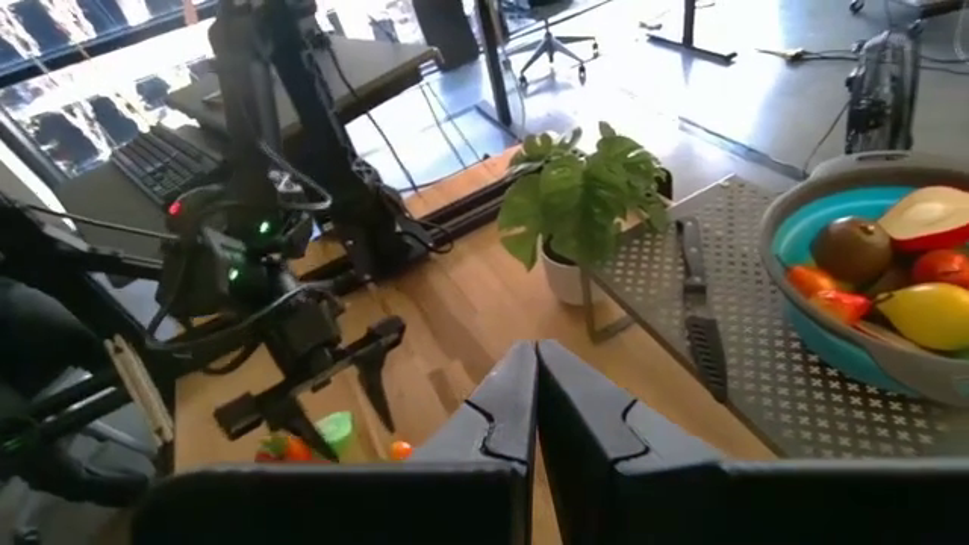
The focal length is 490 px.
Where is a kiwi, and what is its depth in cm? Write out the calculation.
Location: (851, 249)
Opposite edges: (828, 224), (880, 276)
Apparent span = sqrt((880 - 828)**2 + (276 - 224)**2) = 74 px
True span ~ 5.0 cm
Depth = focal length * true span / apparent span = 490 * 5.0 / 74 = 33.1 cm
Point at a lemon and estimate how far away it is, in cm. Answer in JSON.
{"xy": [925, 315], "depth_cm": 31.6}
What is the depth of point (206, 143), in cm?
108.5
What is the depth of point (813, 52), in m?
2.74
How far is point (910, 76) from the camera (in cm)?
162.3
